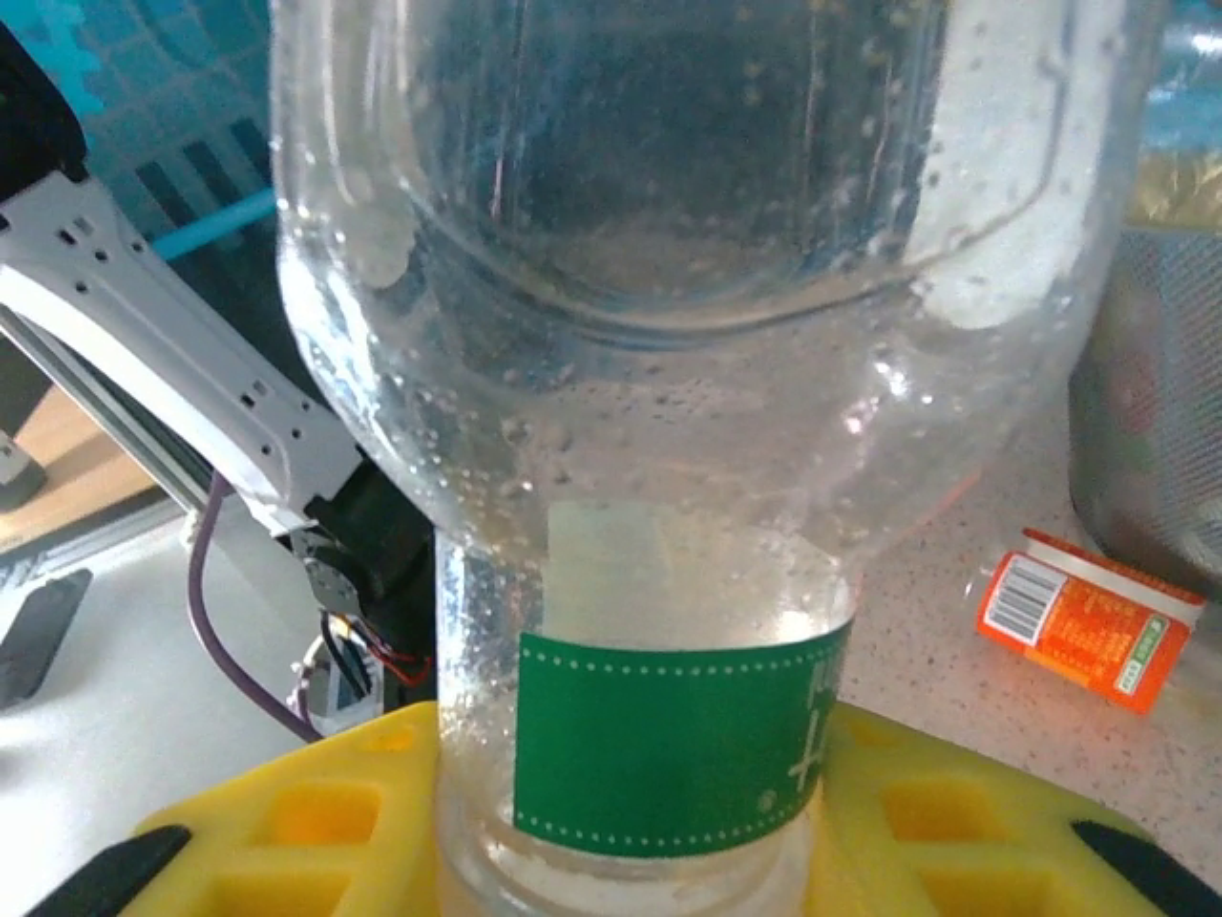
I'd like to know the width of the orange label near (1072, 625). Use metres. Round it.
about 0.04m
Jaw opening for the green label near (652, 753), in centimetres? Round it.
about 2cm
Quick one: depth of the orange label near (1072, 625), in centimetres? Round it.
about 32cm
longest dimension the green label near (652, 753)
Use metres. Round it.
about 0.03m
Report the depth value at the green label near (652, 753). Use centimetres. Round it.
about 6cm
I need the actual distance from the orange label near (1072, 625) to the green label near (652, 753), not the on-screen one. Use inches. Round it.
about 13in
